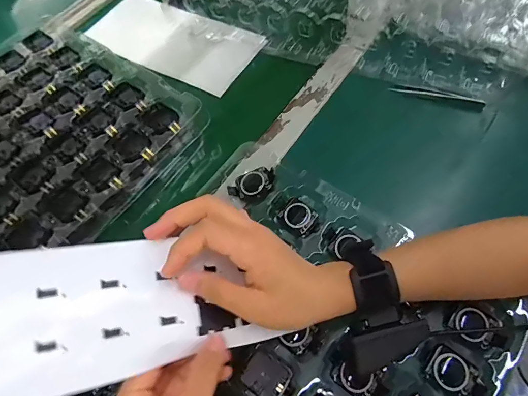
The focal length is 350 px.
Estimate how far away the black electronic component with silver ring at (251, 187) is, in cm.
38.4
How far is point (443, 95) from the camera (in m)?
0.431
